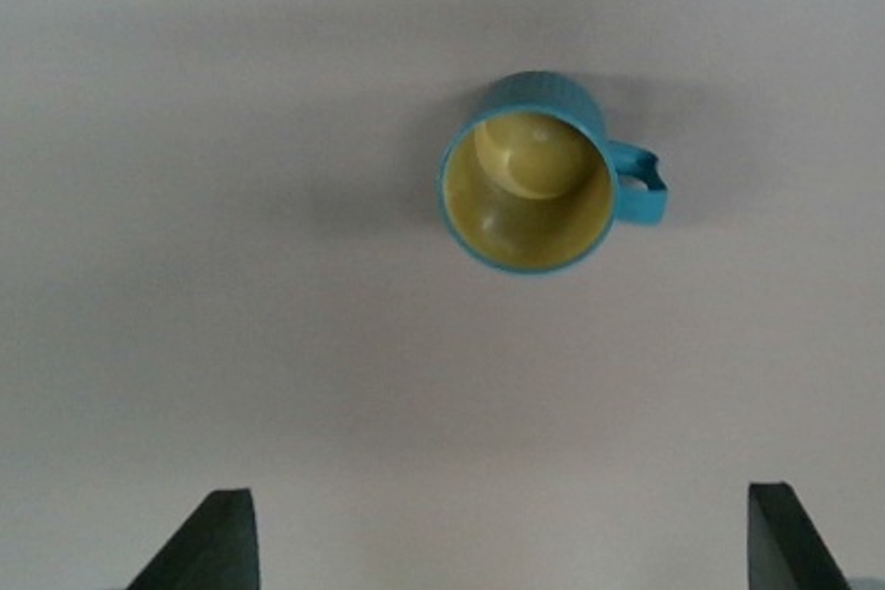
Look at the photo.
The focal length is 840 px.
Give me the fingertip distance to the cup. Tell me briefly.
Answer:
The cup is located 0.322 m from the end effector's fingertips.
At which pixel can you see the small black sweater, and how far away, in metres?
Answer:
I can't see the small black sweater here.
